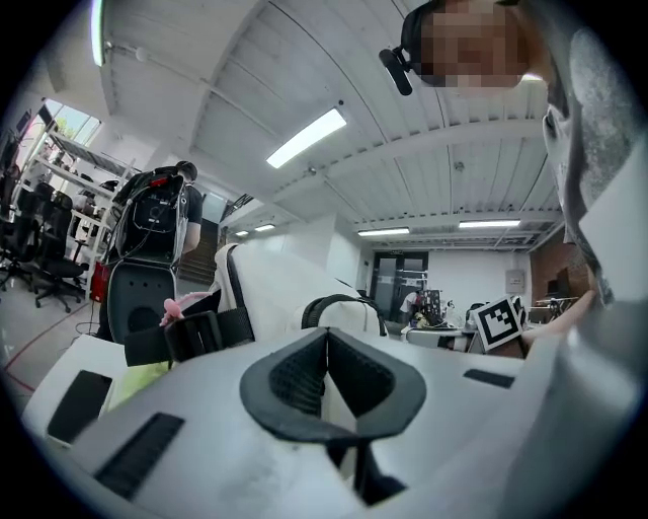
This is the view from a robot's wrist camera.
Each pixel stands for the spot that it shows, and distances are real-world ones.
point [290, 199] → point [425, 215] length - 3.1 metres
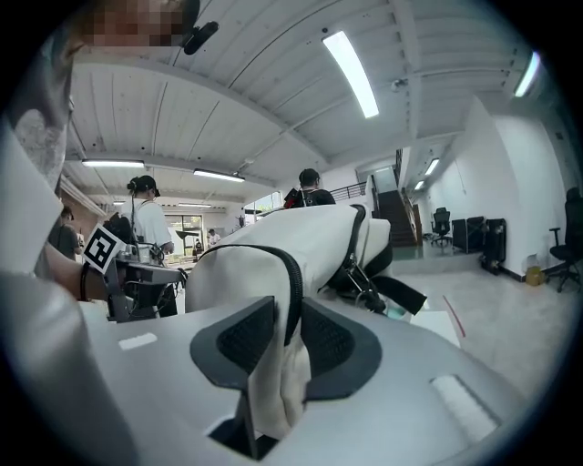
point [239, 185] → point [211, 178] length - 0.9 metres
